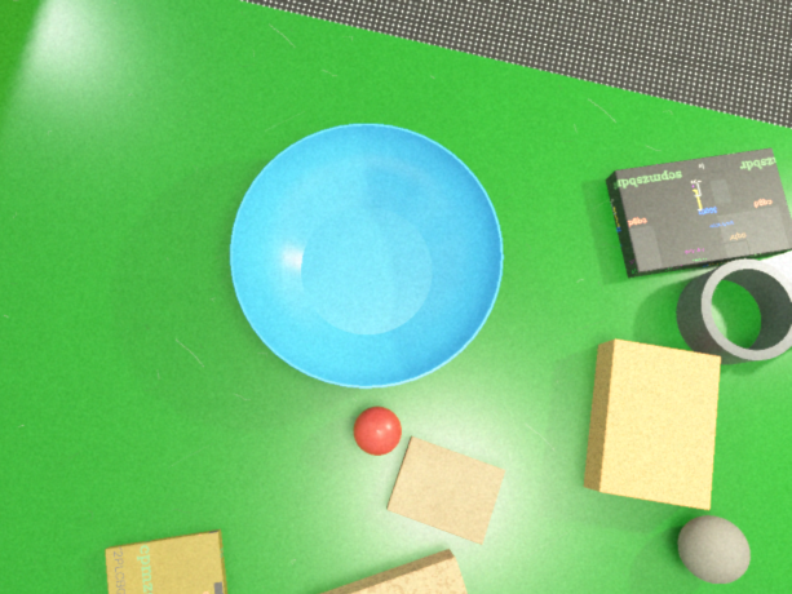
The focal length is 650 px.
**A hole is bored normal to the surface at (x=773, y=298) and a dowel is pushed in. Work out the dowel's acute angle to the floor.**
0°

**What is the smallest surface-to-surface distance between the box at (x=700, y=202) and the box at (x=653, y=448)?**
7 cm

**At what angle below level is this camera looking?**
79°

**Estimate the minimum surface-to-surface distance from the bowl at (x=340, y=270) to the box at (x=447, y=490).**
6 cm

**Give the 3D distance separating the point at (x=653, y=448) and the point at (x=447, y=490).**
18 cm

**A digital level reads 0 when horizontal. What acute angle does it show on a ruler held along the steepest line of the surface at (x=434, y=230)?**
35°

